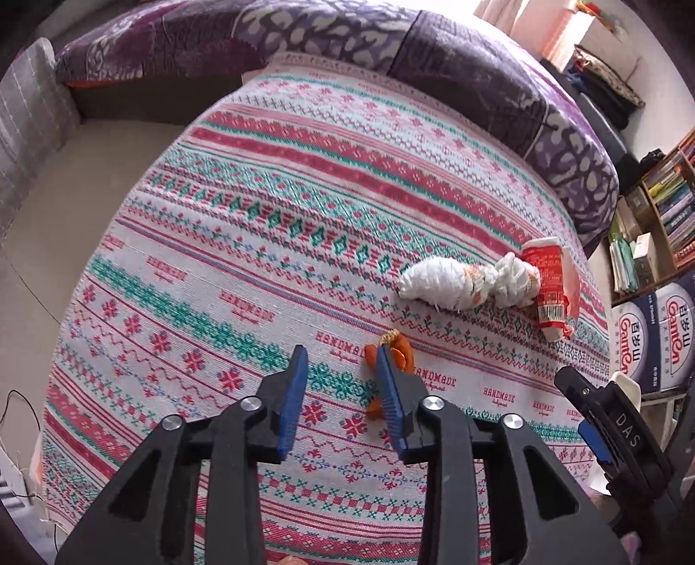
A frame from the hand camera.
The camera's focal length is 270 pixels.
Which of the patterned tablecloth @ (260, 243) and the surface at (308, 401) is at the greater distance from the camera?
Of the two, the patterned tablecloth @ (260, 243) and the surface at (308, 401), the farther is the patterned tablecloth @ (260, 243).

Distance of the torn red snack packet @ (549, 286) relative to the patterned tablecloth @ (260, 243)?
The vector from the patterned tablecloth @ (260, 243) to the torn red snack packet @ (549, 286) has a length of 24.9 cm.

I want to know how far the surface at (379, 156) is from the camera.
From the lens, the surface at (379, 156) is about 22.5 cm away.

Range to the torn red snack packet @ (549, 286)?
The torn red snack packet @ (549, 286) is at a depth of 19.0 cm.

